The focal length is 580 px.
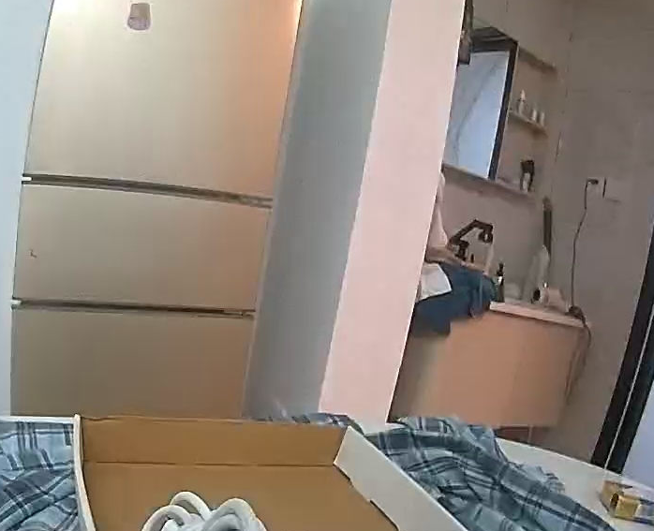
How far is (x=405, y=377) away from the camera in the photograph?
171.1cm

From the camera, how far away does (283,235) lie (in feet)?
5.844

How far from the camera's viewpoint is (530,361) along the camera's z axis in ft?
6.052

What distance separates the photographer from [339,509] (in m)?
0.423

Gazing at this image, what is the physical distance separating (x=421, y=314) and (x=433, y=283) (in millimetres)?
95

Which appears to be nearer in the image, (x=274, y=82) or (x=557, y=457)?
(x=557, y=457)

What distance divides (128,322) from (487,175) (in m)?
1.567

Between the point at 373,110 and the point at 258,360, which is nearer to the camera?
the point at 373,110

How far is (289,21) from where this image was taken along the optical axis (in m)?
1.213

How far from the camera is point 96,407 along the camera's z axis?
1.122 metres

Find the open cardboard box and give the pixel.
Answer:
[259, 494]

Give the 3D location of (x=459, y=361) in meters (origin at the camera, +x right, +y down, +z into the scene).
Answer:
(0.399, 0.273, 1.681)

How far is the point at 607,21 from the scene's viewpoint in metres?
2.203

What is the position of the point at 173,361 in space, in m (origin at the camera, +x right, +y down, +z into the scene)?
(-0.328, 0.202, 1.192)

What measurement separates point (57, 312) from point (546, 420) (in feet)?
5.604

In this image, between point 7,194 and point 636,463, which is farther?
point 636,463

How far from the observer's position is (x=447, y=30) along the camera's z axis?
1.503m

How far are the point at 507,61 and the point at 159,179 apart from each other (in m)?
1.645

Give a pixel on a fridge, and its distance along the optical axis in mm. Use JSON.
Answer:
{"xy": [165, 167], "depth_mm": 1131}
